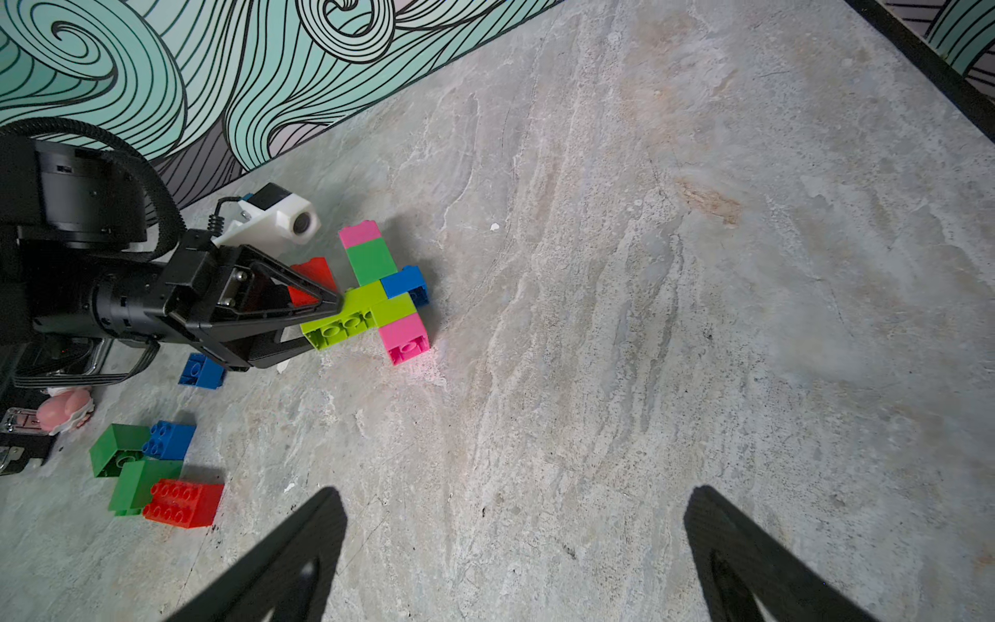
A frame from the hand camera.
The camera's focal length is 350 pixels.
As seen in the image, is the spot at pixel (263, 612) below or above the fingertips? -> In the image, the spot at pixel (263, 612) is below the fingertips.
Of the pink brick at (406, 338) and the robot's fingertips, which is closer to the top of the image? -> The pink brick at (406, 338) is nearer the top of the image than the robot's fingertips.
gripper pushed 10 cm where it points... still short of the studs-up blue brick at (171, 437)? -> Yes.
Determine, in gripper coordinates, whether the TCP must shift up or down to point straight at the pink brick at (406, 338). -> For pointing at the pink brick at (406, 338), the required vertical shift in the gripper's frame is down.
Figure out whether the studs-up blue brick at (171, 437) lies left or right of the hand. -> left
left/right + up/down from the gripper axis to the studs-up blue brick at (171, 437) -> Shift 32.9 cm to the left and 16.9 cm down.
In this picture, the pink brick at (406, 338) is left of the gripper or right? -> My answer: left.
